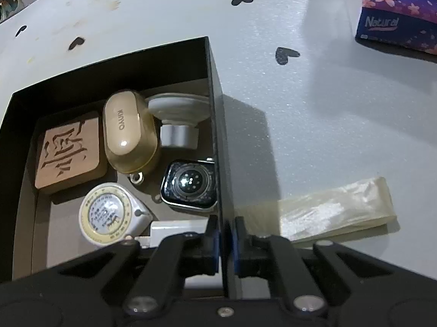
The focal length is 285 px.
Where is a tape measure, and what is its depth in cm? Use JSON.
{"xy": [107, 214], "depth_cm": 19.7}
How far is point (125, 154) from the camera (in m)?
0.195
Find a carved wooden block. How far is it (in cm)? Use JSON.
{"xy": [69, 151], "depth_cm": 22.6}
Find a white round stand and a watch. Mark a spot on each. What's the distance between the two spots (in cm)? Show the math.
White round stand: pixel (179, 109), depth ≈ 19.9 cm
Watch: pixel (189, 182), depth ≈ 20.6 cm
Offset across the image ≈ 5.3 cm
Depth offset = 20.6 − 19.9 = 0.7 cm
Distance = √(offset across the image² + depth offset²) = √(5.3² + 0.7²) = 5.3 cm
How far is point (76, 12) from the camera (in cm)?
38.4
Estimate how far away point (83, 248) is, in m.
0.205
